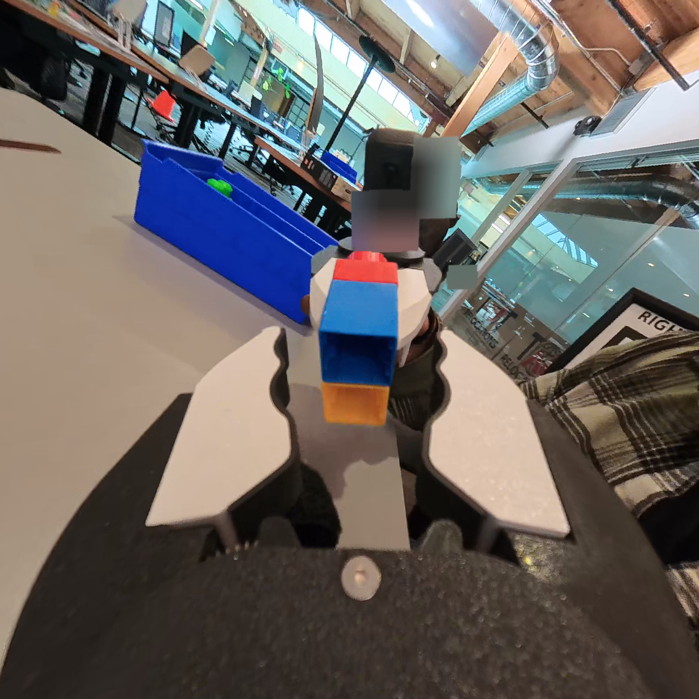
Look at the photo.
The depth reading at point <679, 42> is 104 inches.
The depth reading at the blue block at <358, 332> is 5 inches.
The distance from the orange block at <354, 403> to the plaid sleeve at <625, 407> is 11 inches.
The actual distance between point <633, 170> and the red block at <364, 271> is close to 181 inches.
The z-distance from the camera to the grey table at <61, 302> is 11 inches.
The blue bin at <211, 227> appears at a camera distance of 17 inches.
